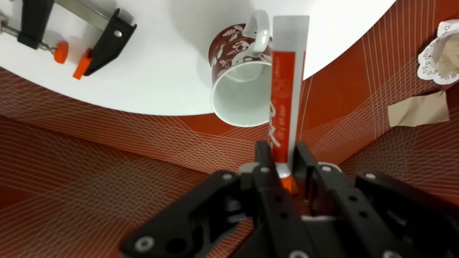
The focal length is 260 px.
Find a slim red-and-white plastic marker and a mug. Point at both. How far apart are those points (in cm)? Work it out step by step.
Slim red-and-white plastic marker: at (290, 26), depth ≈ 11.6 cm
Mug: at (241, 46), depth ≈ 28.4 cm
Offset in the image plane ≈ 4.7 cm
Depth offset = 28.4 - 11.6 = 16.8 cm
Distance = sqrt(offset in the image plane^2 + depth offset^2) = sqrt(4.7^2 + 16.8^2) = 17.4 cm
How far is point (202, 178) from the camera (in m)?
1.040
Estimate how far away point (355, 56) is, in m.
0.716
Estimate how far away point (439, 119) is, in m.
0.847
